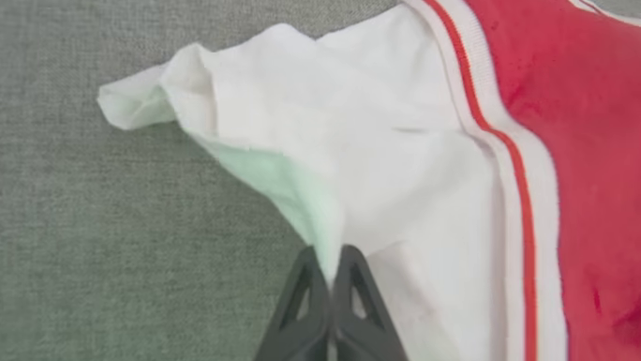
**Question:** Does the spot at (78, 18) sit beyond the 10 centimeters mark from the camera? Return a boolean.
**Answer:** True

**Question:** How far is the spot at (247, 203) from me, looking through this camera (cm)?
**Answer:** Approximately 15.4 centimeters.

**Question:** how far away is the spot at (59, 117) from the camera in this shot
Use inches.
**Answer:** Approximately 5.9 inches.

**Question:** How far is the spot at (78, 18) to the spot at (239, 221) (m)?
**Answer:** Approximately 0.093 meters.

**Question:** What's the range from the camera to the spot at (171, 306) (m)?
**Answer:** Approximately 0.138 meters.

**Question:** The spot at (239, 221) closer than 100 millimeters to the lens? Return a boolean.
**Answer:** False

